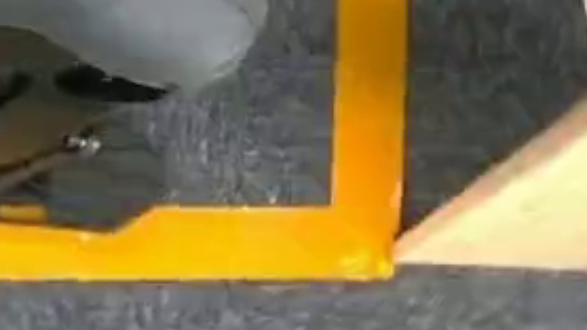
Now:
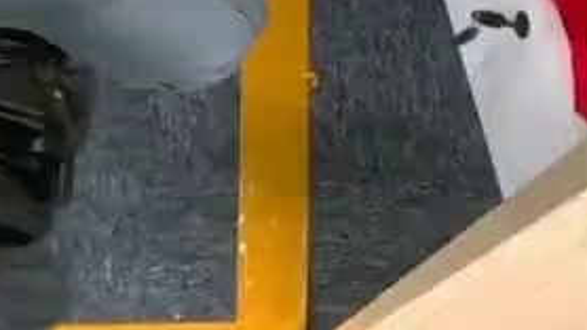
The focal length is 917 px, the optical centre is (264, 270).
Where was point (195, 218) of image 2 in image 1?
[291, 102]
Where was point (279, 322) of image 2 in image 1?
[374, 207]
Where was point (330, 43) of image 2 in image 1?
out of view
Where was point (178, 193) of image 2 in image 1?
[274, 77]
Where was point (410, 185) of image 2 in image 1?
[510, 71]
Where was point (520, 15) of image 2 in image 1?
out of view
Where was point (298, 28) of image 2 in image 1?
out of view
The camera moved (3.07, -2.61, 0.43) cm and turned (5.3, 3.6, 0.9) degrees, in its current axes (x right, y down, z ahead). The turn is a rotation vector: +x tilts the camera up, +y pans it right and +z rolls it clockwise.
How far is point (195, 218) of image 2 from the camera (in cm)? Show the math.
In image 1: (291, 102)
Lens distortion: small
With the camera's turn undone = (291, 102) rotated by (-5.3, -3.6, -0.9) degrees = (231, 189)
Parallax in x = 231 - 195 = 36 px
Pixels from centre = 231 - 264 = -33 px
Depth = (focal length × move right - pixels from centre × move ahead) / parallax = (917 × 3.07 - (-33) × 0.43) / 36 = (2815.19 - (-14.19)) / 36 = 2829.38 / 36 = 78.6 cm
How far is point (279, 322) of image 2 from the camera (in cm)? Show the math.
In image 1: (374, 207)
Lens distortion: small
With the camera's turn undone = (374, 207) rotated by (-5.3, -3.6, -0.9) degrees = (315, 291)
Parallax in x = 315 - 279 = 36 px
Pixels from centre = 315 - 264 = 51 px
Depth = (focal length × move right - pixels from centre × move ahead) / parallax = (917 × 3.07 - 51 × 0.43) / 36 = (2815.19 - 21.93) / 36 = 2793.26 / 36 = 77.6 cm
